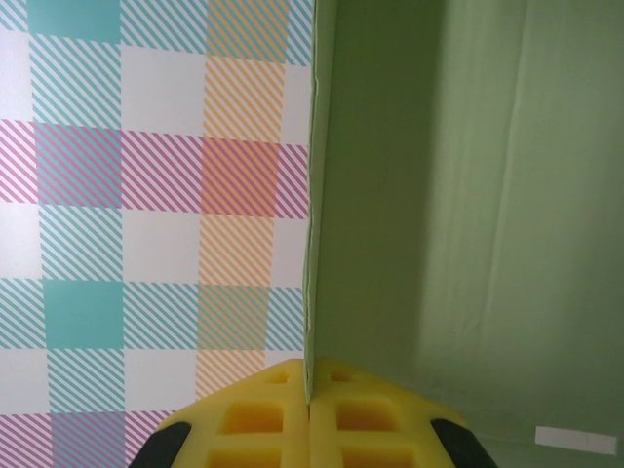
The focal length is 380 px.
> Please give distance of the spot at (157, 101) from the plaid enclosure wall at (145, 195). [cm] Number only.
10.5
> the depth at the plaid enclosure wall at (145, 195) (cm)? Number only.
43.6
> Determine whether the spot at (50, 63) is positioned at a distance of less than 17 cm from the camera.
no
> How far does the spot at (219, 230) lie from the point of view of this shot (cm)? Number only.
45.6
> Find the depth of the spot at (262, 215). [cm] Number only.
45.9
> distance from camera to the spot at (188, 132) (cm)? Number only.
42.8
